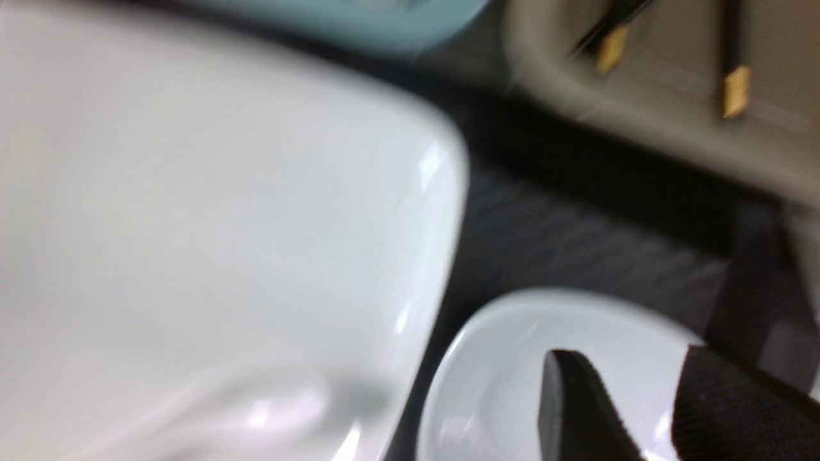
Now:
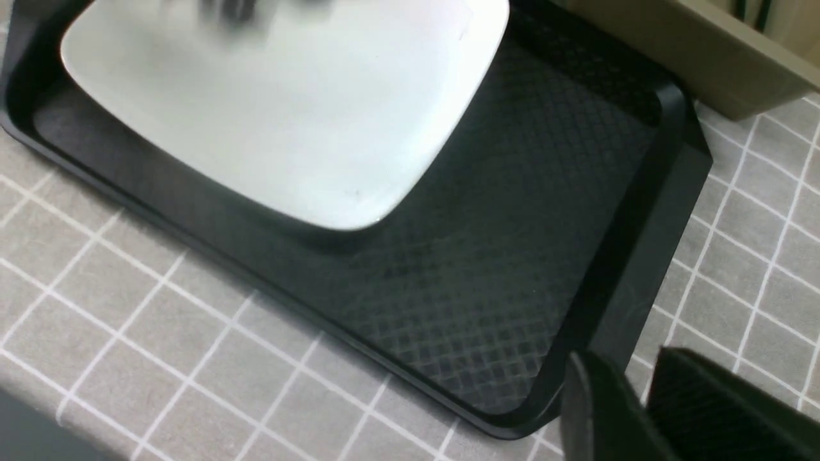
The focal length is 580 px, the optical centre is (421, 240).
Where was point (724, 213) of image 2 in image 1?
out of view
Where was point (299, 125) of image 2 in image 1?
[187, 424]
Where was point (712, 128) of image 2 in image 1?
[818, 239]
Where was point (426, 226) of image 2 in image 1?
out of view
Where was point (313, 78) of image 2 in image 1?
[187, 340]
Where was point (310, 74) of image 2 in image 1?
[181, 335]
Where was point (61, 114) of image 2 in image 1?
out of view
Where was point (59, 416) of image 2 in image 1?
out of view
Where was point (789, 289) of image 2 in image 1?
out of view
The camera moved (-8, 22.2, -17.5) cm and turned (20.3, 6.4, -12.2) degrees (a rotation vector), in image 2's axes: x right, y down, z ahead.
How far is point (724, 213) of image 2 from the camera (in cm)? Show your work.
In image 1: out of view, so can't triangulate
Depth: about 42.5 cm
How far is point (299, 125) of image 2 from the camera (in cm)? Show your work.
In image 1: (187, 424)
Lens distortion: small
With the camera's turn undone = (187, 424) rotated by (-20.3, -6.4, 12.2) degrees = (-17, 630)
Parallax in y = 630 - 125 = 505 px
Pixels from centre = 630 - 240 = 390 px
Depth = (focal length * move down - pixels from centre * move ahead) / parallax = (580 * 22.2 - 390 * (-17.5)) / 505 = (12876 - (-6825)) / 505 = 19701 / 505 = 39.0 cm
